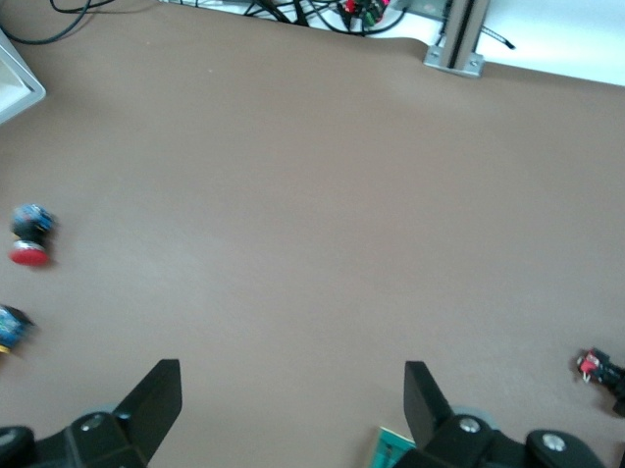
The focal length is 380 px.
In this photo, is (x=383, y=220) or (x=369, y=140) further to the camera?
(x=369, y=140)

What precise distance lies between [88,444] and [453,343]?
388 millimetres

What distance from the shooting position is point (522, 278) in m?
0.434

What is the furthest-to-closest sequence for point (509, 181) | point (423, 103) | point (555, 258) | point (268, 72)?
point (268, 72), point (423, 103), point (509, 181), point (555, 258)

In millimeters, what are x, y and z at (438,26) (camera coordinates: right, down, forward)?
(195, -321, 588)

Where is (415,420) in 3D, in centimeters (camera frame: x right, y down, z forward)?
(3.6, 6.6, 13.2)

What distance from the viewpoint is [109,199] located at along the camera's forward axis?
0.533m

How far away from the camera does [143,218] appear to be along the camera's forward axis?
0.515 m

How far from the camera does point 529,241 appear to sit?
1.473 ft

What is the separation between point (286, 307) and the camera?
1.472 feet

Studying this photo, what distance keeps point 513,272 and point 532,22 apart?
1.344 feet

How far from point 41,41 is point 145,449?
0.806 metres

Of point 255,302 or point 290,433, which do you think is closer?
point 290,433

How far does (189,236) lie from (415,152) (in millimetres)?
320

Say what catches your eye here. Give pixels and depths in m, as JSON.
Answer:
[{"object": "load switch", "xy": [391, 453], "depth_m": 0.357}]

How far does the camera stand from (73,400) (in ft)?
1.416

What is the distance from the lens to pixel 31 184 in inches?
21.89

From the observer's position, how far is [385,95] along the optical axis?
21.72 inches
